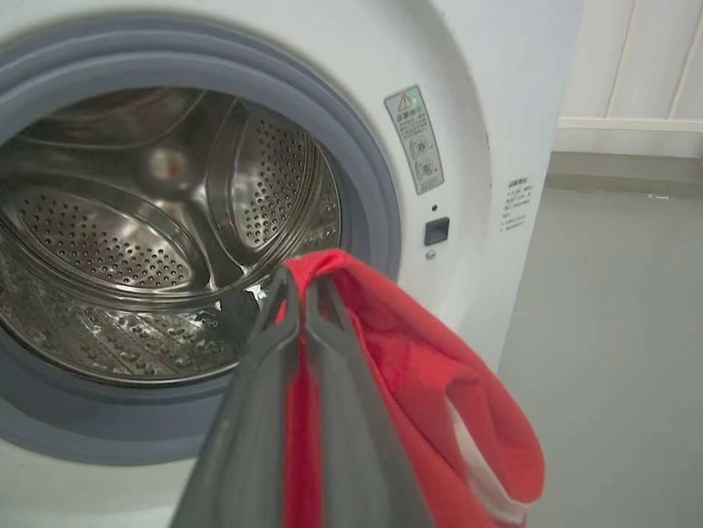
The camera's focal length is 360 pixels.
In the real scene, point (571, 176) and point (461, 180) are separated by 1418mm, point to point.
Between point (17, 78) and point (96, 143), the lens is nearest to point (17, 78).
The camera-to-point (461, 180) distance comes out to 299mm.
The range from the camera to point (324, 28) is 200mm.
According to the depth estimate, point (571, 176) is 1469mm from the camera.
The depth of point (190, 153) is 548mm.
